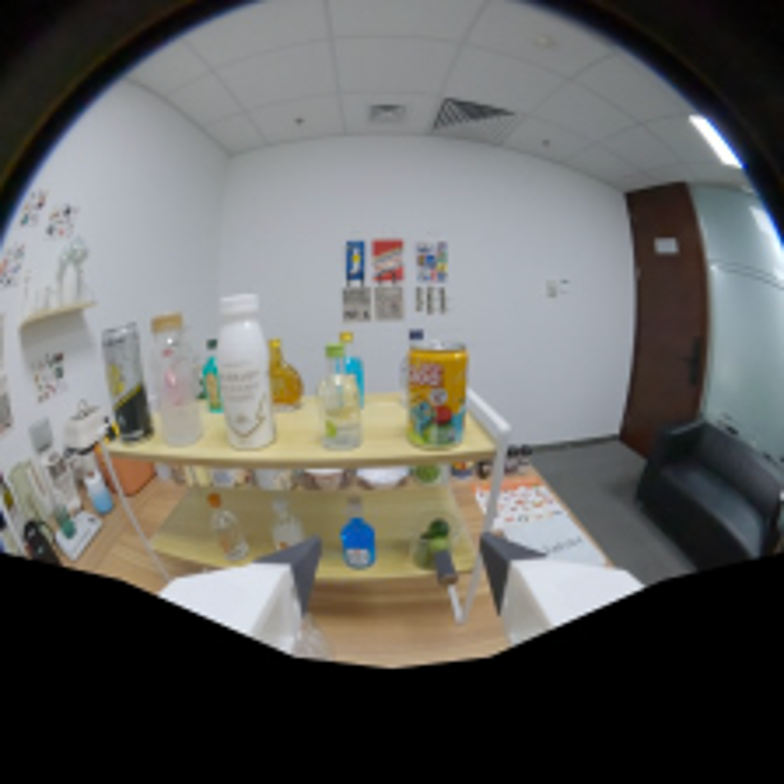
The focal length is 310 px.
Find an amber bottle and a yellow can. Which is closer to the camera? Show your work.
Amber bottle: pixel (281, 376), depth ≈ 37.4 cm
Yellow can: pixel (435, 393), depth ≈ 26.0 cm
Depths: 26.0 < 37.4
Closer to the camera: yellow can
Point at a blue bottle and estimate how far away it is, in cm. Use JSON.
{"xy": [358, 537], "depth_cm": 31.9}
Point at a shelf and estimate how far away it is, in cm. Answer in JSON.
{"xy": [299, 460], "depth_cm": 26.4}
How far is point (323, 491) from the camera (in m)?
0.494
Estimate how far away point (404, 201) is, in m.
1.793
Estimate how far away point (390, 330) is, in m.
2.041
